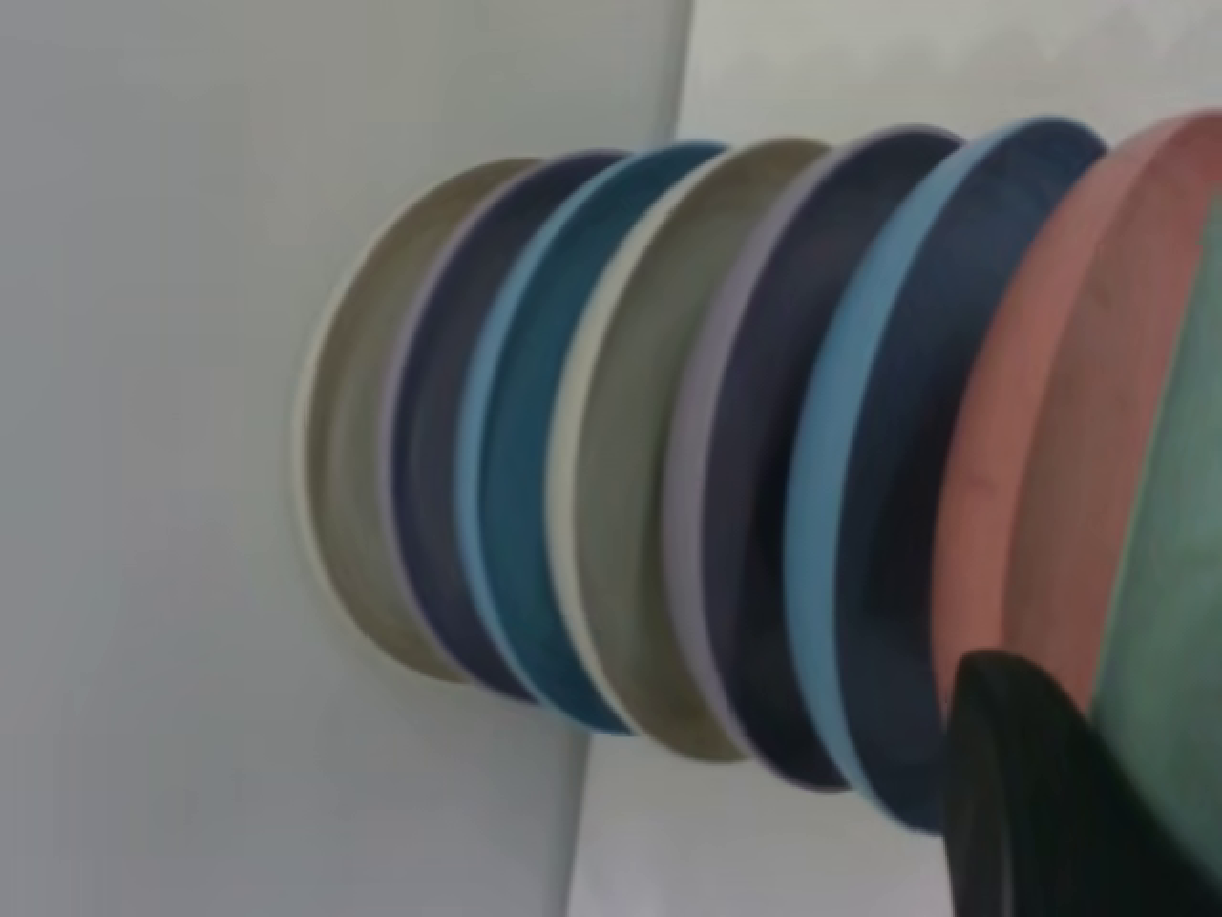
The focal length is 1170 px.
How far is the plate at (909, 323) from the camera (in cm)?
28.1
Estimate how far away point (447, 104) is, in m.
0.41
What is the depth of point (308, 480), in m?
0.37
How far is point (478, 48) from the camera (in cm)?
42.1
